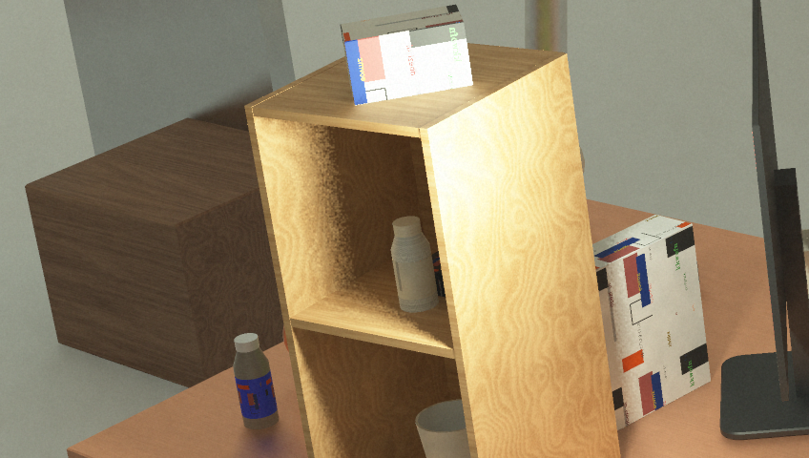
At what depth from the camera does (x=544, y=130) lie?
2.814 metres

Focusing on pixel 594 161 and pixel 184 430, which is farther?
pixel 594 161

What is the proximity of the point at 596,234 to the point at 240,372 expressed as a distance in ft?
2.264

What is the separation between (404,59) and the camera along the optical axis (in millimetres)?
2758

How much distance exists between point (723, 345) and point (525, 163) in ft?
2.003

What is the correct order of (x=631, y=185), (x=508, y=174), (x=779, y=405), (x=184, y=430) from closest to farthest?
(x=508, y=174) → (x=779, y=405) → (x=184, y=430) → (x=631, y=185)

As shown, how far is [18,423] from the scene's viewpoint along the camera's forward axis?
507.1 cm

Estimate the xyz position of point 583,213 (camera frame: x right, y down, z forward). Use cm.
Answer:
(19.8, -1.7, 288.8)

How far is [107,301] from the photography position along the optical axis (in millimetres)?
5211

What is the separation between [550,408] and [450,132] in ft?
1.225

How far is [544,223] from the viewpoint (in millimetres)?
2835

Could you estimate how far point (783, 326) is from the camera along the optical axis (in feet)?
9.566

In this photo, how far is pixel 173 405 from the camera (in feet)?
11.084

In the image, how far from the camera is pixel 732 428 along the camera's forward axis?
3.052 metres

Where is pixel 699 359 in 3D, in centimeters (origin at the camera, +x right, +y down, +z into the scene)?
(36.0, 15.9, 318.4)

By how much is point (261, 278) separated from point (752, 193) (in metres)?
1.167

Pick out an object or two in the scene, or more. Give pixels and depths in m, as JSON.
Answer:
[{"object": "bottle", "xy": [254, 384], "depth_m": 3.249}]

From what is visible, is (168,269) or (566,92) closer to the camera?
(566,92)
